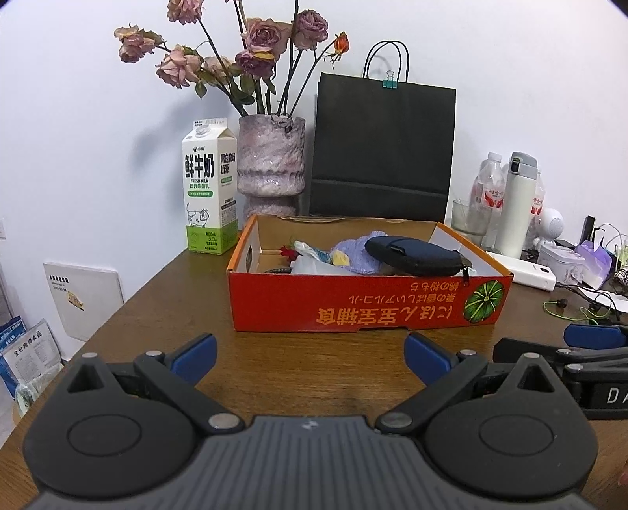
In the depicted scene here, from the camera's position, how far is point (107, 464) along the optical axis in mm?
35

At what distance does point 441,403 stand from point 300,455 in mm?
40

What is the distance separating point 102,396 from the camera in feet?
0.181

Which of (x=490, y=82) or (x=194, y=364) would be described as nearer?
(x=194, y=364)

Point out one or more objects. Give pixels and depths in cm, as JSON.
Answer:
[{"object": "red cardboard box", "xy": [369, 306], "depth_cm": 29.1}, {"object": "lilac cloth", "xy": [353, 251], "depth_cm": 41.6}, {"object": "milk carton", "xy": [209, 188], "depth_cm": 45.2}, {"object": "dark blue zip pouch", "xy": [413, 255], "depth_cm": 28.6}, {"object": "black paper bag", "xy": [383, 144], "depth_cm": 48.9}]

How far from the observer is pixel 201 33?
1.659ft

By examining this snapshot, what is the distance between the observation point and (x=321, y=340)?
296 mm

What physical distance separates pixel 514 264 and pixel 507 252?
54mm

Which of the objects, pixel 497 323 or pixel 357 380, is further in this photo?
pixel 497 323

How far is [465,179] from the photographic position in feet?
1.963

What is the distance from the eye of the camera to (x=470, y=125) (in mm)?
550

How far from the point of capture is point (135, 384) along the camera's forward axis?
0.257ft

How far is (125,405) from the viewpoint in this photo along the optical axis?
0.054m

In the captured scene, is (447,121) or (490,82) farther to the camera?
(490,82)

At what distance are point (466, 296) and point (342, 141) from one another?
1.104ft

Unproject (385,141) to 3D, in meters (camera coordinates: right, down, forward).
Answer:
(0.127, -0.202, 0.487)

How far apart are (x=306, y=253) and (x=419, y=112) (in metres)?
0.349

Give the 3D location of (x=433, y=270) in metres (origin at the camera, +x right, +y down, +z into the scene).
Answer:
(0.120, 0.015, 0.277)
